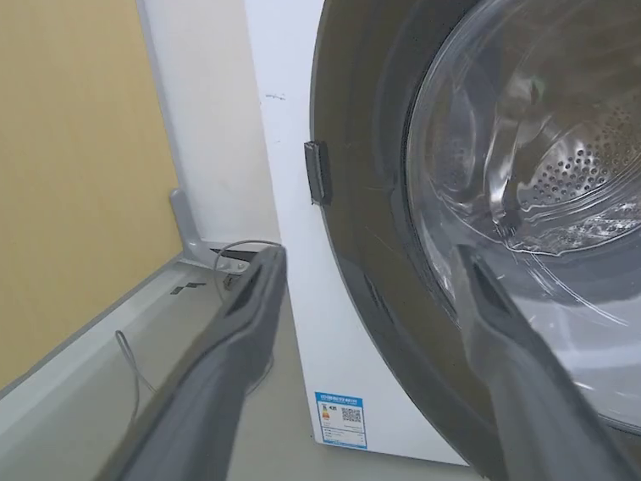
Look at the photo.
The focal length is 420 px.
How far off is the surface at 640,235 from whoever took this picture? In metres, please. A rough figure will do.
0.37
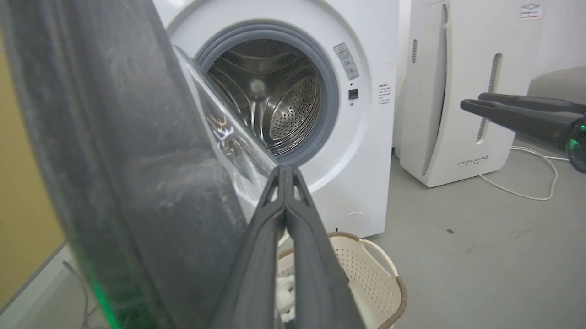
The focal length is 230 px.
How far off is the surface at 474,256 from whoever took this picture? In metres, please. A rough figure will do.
0.62
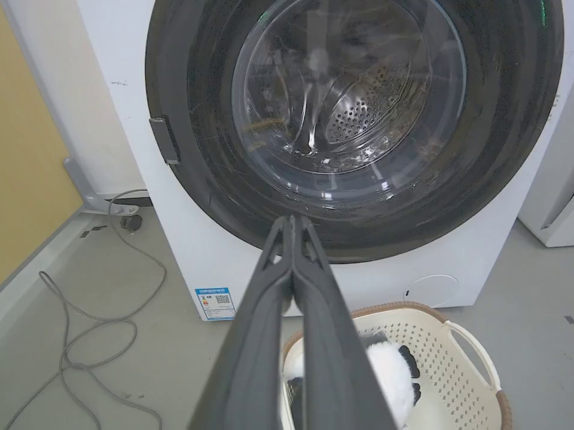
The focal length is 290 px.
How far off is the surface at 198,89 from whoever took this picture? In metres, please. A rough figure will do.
0.35
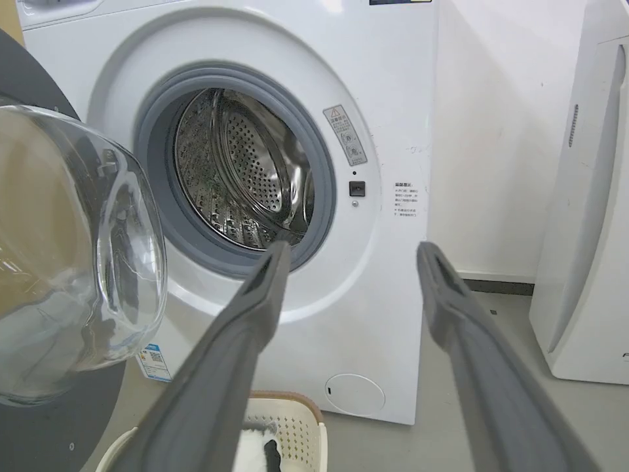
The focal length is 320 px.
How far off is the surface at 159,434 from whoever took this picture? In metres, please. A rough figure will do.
0.06
